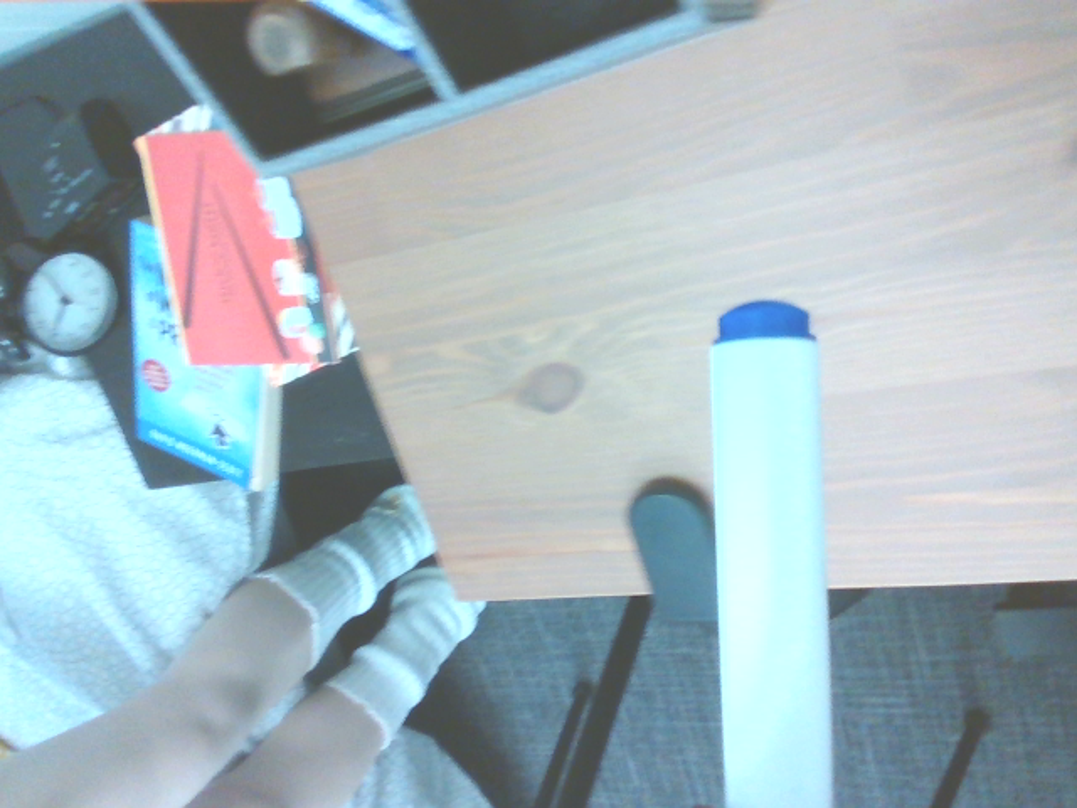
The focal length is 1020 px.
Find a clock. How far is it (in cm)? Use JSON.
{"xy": [59, 302], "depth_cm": 82.7}
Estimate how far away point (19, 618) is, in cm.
106.7
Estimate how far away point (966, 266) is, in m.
0.35
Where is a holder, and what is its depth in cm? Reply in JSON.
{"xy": [507, 93], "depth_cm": 34.9}
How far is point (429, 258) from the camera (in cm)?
42.9
